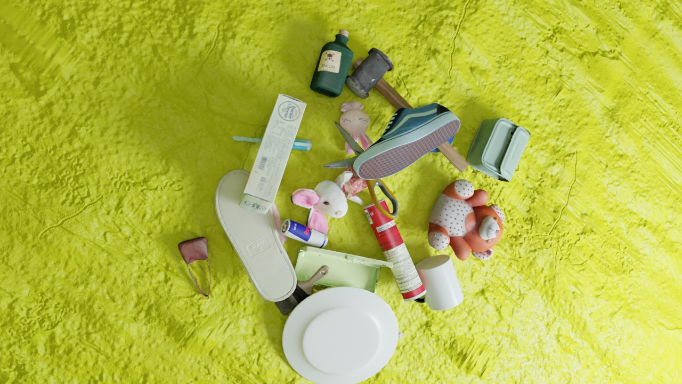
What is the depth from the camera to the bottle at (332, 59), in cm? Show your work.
Opposite edges: (344, 30), (323, 94)
Real size parallel to the image plane ≈ 13.8 cm
Size in pixels = sqrt((344 - 323)^2 + (94 - 30)^2) = 67 px
Focal length ≈ 490 px
Distance from the camera = focal length * real size / size in pixels = 490 * 13.8 / 67 = 100.9 cm
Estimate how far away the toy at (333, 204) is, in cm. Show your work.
Opposite edges: (306, 222), (366, 183)
Real size parallel to the image plane ≈ 14.5 cm
Size in pixels = sqrt((366 - 306)^2 + (222 - 183)^2) = 72 px
Distance from the camera = focal length * real size / size in pixels = 490 * 14.5 / 72 = 98.7 cm
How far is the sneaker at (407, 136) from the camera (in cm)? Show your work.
Opposite edges: (355, 171), (450, 111)
Real size parallel to the image plane ≈ 22.4 cm
Size in pixels = sqrt((450 - 355)^2 + (171 - 111)^2) = 112 px
Distance from the camera = focal length * real size / size in pixels = 490 * 22.4 / 112 = 98.0 cm
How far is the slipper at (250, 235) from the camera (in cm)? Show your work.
Opposite edges: (224, 176), (288, 297)
Real size parallel to the image plane ≈ 27.2 cm
Size in pixels = sqrt((288 - 224)^2 + (297 - 176)^2) = 137 px
Distance from the camera = focal length * real size / size in pixels = 490 * 27.2 / 137 = 97.3 cm
